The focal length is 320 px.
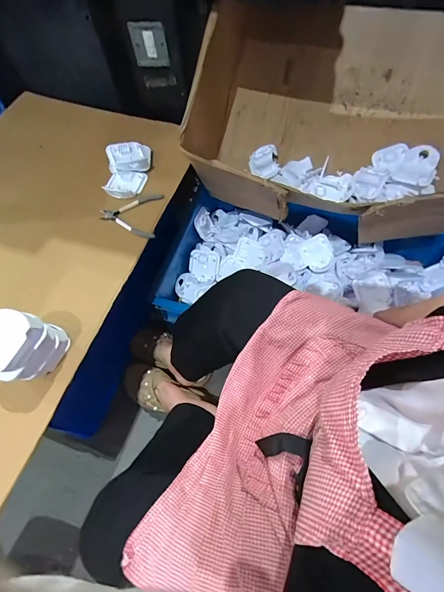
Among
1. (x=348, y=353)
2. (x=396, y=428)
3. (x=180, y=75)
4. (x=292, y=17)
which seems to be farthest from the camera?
(x=180, y=75)

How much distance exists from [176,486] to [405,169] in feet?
2.984

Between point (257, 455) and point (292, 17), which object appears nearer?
point (257, 455)

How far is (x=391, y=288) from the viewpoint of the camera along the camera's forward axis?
860 millimetres

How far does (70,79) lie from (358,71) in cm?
77.9

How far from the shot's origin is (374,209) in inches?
26.06

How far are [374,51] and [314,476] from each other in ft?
2.966

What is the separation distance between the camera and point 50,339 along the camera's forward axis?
0.540m

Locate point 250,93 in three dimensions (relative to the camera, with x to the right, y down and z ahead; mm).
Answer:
(82, -574, 913)

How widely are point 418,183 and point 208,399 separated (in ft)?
2.510

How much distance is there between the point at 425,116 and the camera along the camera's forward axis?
2.715 feet

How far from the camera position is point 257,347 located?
0.529 meters

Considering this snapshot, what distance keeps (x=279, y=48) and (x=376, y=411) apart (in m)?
0.937

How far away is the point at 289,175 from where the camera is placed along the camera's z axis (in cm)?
87.8

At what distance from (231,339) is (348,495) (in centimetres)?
37.8

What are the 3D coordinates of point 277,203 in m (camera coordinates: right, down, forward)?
(0.137, -0.227, 0.788)

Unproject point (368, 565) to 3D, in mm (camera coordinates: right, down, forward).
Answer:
(85, 156, 186)

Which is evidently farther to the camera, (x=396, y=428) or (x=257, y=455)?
(x=257, y=455)

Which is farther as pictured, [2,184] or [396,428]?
[2,184]

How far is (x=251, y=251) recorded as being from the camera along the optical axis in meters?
0.961

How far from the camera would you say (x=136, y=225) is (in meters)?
0.697

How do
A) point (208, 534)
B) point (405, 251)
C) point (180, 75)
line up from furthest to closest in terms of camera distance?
point (405, 251), point (180, 75), point (208, 534)

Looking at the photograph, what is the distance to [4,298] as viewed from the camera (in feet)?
2.143
